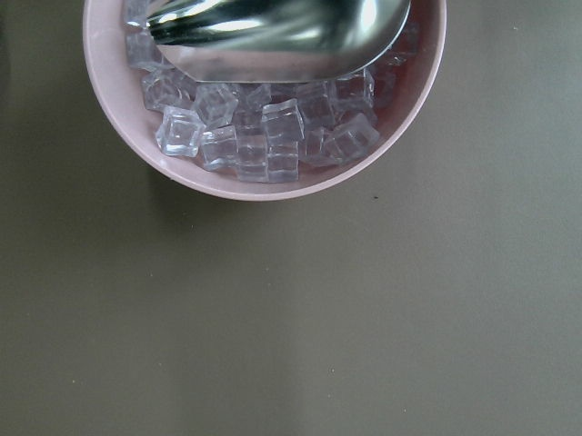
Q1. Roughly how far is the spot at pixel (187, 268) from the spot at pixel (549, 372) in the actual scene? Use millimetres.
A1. 279 mm.

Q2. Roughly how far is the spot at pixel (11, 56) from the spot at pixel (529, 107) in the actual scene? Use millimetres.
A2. 410 mm.

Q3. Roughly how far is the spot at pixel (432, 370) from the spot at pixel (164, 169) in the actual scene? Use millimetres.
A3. 237 mm.

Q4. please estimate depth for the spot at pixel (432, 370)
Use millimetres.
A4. 311 mm.

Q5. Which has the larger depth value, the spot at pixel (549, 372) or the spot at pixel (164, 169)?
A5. The spot at pixel (549, 372).

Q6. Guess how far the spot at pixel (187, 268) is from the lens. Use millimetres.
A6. 325 mm.

